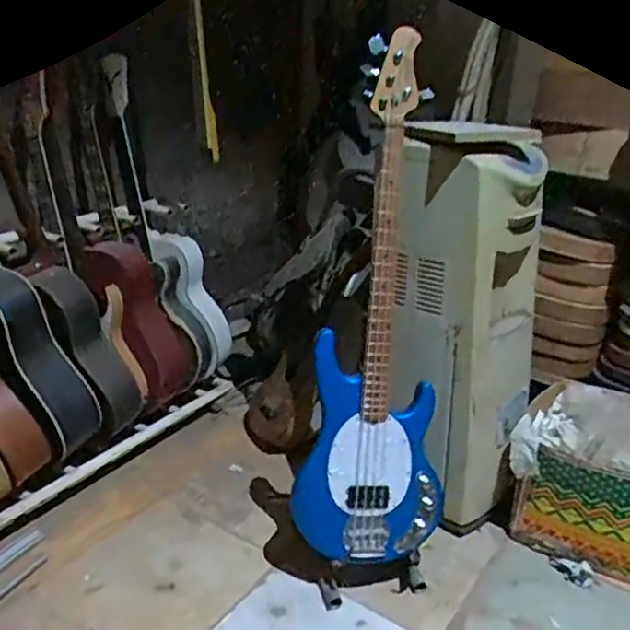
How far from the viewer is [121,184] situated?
1796 mm

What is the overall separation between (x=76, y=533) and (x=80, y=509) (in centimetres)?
8.8

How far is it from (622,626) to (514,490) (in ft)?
1.135

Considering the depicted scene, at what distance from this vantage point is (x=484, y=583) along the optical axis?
1406mm

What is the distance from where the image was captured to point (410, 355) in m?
1.472

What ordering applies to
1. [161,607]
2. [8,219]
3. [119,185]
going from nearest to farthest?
[161,607], [8,219], [119,185]

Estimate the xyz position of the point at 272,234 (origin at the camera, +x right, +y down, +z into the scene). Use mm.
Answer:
(-146, -274, 2198)

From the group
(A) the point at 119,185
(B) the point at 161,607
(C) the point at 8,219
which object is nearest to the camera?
(B) the point at 161,607

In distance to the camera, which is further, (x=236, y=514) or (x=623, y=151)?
(x=236, y=514)

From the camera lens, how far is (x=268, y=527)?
1582 mm

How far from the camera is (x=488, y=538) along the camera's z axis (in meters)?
1.557

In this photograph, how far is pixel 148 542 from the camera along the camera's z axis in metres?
1.549

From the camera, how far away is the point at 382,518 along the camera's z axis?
138.6cm

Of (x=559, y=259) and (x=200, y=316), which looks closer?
(x=559, y=259)

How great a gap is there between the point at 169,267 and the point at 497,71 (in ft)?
3.339

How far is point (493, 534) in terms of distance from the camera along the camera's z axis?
1558 millimetres

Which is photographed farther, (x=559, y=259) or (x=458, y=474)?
(x=559, y=259)

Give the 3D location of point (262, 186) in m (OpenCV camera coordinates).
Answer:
(-0.175, -0.431, 2.170)

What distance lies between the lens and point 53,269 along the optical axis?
62.62 inches

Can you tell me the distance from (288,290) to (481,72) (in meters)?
0.774

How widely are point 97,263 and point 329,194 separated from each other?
768 mm

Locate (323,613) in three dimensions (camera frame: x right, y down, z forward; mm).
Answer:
(18, 627, 1356)

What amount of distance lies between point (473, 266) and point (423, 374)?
0.894 ft
